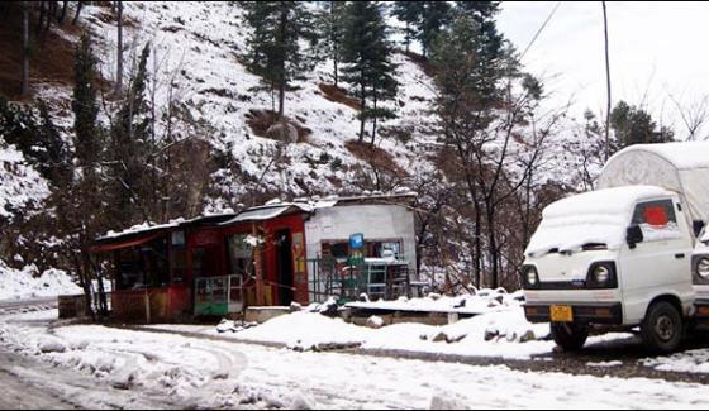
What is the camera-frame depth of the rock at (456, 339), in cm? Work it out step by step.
Edge pixels: (446, 341), (466, 335)
Actual span across the line of sight ≈ 38.0 cm
Apparent span = √((466 - 446)² + (341 - 335)²) = 21 px
Focal length ≈ 720 px
Distance = focal length × actual span / apparent span = 720 × 38.0 / 21 = 1302.9 cm
